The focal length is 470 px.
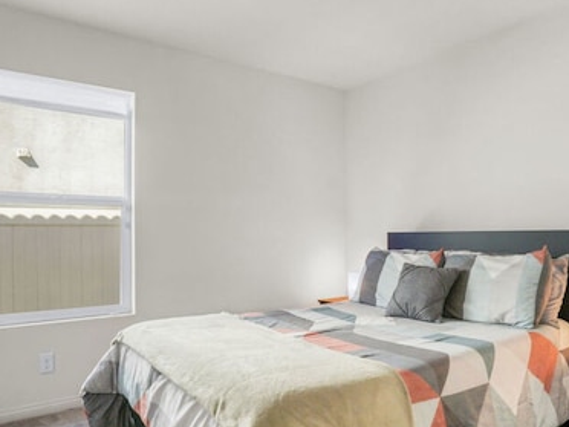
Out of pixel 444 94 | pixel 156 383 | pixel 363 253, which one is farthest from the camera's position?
pixel 363 253

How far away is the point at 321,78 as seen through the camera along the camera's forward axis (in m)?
4.38

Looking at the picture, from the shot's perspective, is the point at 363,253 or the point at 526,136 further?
the point at 363,253

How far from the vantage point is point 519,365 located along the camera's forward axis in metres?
2.09

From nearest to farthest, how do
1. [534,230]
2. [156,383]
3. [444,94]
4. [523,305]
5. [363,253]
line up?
[156,383]
[523,305]
[534,230]
[444,94]
[363,253]

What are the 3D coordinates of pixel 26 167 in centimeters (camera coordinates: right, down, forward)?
(-166, -29, 324)

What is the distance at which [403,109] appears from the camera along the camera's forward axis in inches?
159

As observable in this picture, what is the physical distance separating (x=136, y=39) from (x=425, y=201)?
2.48 m

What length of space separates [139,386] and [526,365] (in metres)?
1.79

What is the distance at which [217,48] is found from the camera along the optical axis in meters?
3.70

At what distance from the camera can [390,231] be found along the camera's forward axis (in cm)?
409

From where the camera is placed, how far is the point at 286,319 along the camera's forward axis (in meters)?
2.74

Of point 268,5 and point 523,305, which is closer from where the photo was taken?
point 523,305

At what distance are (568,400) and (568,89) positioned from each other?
1.87m

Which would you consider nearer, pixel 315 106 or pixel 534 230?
pixel 534 230

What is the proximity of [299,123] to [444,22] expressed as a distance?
1583mm

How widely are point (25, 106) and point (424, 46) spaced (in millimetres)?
2813

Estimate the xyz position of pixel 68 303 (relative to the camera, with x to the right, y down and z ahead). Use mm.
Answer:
(-1480, 629, 3350)

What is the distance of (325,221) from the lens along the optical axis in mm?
4475

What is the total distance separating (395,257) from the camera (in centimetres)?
321

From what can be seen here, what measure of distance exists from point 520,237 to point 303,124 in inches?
86.4

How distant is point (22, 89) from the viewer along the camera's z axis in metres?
3.29

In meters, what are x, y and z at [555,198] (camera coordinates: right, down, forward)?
(1.75, -0.10, 2.94)
